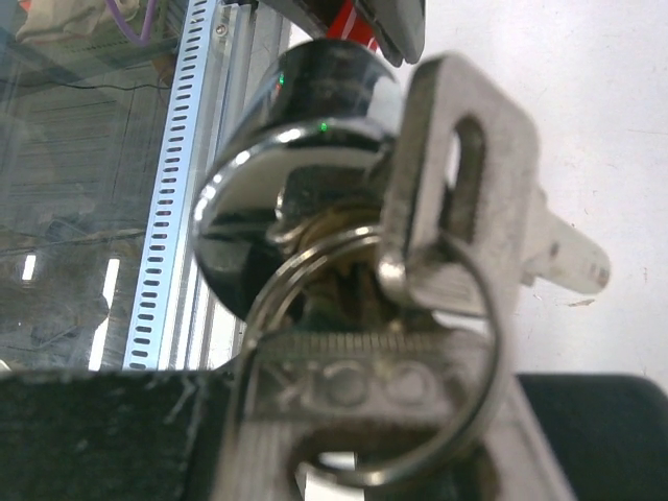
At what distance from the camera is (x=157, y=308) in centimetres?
36.3

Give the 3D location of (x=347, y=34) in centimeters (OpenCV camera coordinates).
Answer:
(0.3, -6.3, 11.7)

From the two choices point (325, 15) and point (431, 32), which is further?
point (431, 32)

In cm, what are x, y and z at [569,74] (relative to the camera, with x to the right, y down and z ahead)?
(16.8, -12.8, 28.8)

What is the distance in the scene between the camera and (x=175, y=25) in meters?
0.439

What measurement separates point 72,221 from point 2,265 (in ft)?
0.340

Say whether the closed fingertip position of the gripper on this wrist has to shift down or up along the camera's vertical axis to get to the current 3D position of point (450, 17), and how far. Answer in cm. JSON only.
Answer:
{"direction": "up", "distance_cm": 20.9}

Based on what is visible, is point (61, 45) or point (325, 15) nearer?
point (325, 15)

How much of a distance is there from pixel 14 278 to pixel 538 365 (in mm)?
506

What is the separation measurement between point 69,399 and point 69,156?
509 millimetres

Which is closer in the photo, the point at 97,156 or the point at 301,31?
the point at 301,31

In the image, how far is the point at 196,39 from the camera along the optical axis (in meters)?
0.414

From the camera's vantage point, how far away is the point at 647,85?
271mm

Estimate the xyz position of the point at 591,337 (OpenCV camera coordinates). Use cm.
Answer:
(16.1, 5.3, 25.3)

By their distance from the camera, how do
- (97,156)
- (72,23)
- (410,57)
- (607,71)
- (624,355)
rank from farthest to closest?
(72,23) → (97,156) → (607,71) → (624,355) → (410,57)

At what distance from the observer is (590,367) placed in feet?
0.819

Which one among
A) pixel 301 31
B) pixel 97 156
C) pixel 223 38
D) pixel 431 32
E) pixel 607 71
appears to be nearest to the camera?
pixel 607 71

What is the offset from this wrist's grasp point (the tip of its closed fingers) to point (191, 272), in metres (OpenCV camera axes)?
(-0.126, 0.000, 0.210)

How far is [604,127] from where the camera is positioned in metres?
0.274

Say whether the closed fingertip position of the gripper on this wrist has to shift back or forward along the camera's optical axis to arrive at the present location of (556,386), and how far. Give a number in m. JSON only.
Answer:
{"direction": "back", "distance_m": 0.115}

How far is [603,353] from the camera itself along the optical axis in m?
0.249

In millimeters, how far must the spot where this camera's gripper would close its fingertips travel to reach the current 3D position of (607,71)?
273

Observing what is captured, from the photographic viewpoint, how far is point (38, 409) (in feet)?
0.107

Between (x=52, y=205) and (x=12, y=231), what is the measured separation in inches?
2.42

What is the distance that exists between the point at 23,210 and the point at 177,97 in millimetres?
221

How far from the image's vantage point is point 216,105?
0.388 metres

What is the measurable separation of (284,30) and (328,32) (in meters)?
0.304
